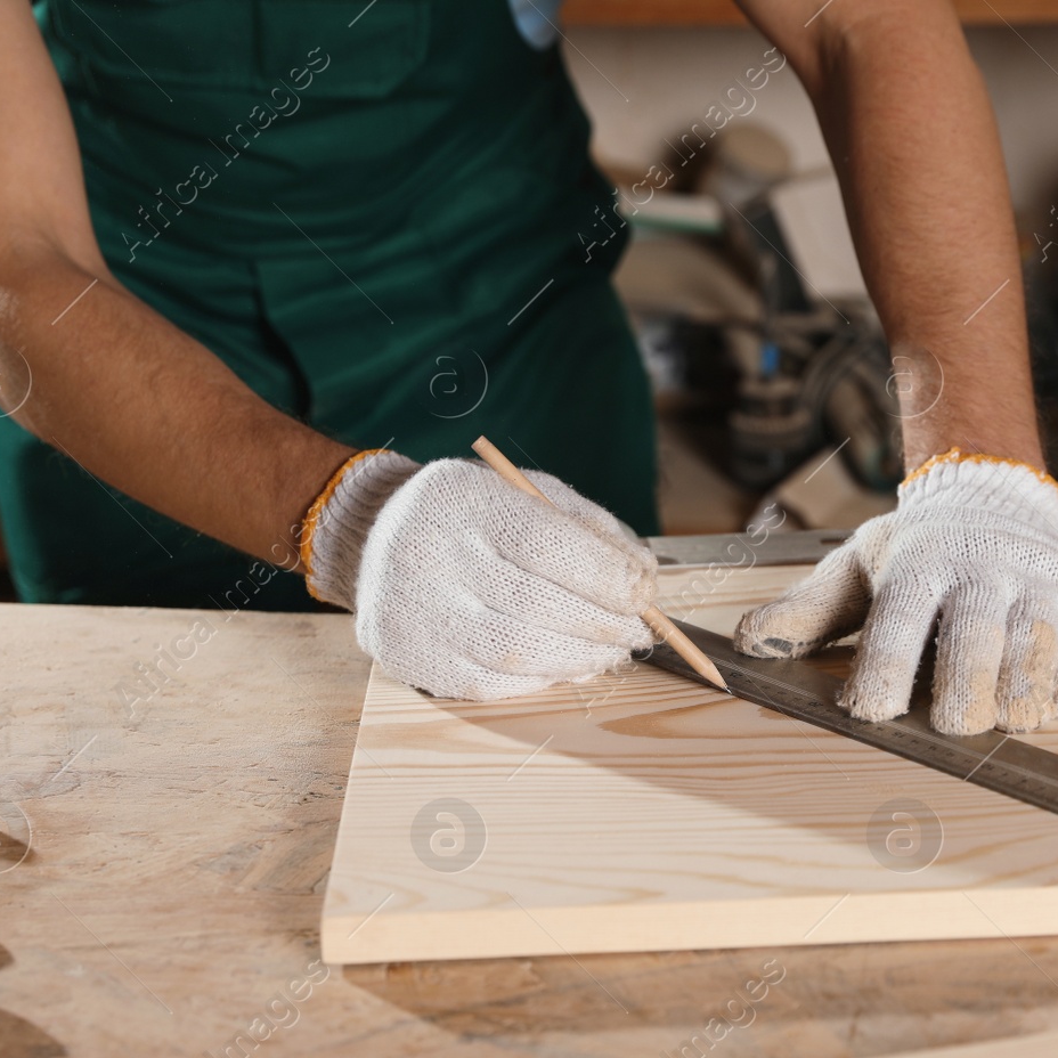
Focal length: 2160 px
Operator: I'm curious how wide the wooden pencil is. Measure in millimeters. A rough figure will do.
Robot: 8
